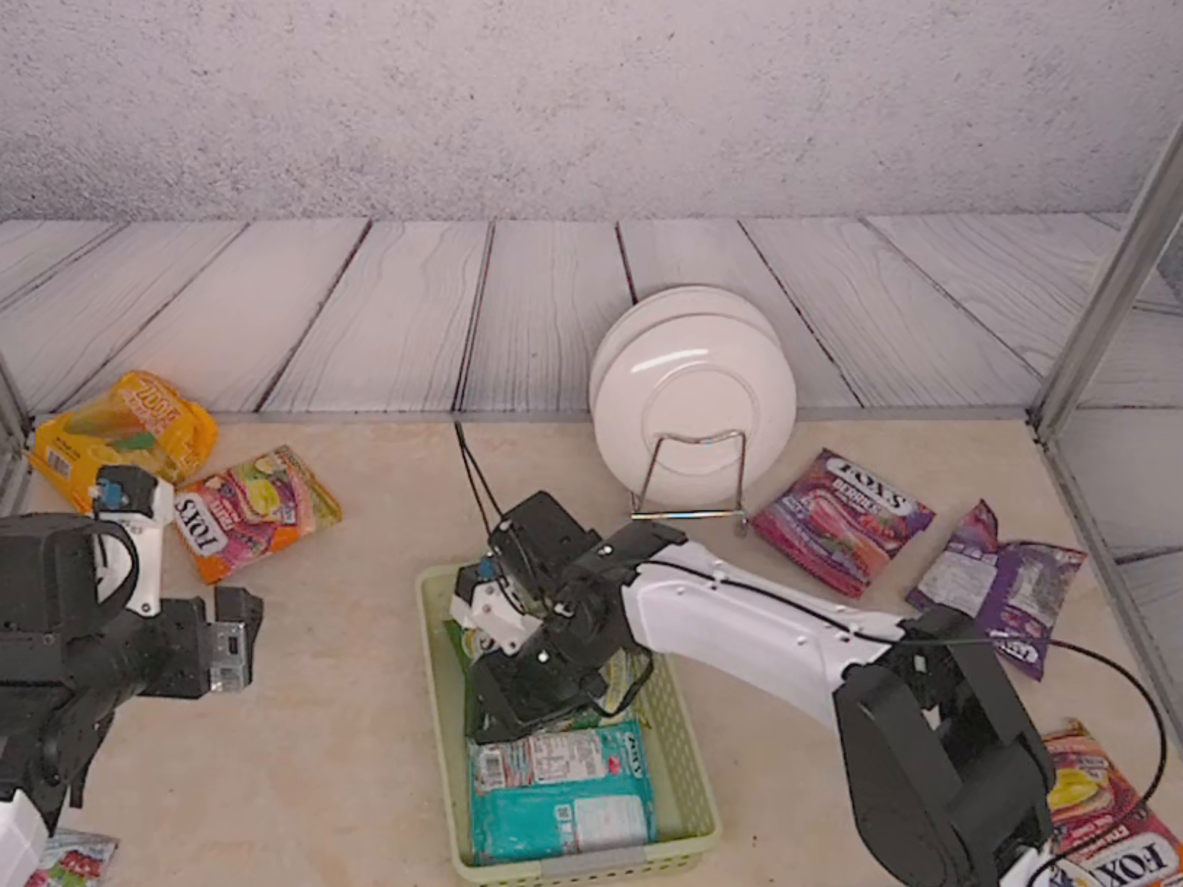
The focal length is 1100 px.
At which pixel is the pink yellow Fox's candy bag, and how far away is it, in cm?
(228, 519), 112.1 cm
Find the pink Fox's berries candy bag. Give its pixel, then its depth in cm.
(838, 523), 111.0 cm
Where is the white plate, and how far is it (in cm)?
(693, 387), 104.0 cm
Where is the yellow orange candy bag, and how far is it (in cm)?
(147, 425), 117.4 cm
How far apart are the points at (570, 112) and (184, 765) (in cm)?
68.0
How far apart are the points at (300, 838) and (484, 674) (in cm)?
22.4
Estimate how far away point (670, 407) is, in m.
1.045
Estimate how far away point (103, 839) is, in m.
0.907
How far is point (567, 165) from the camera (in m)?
1.034
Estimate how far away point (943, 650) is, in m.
0.567
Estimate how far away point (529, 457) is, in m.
1.212
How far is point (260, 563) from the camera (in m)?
1.099
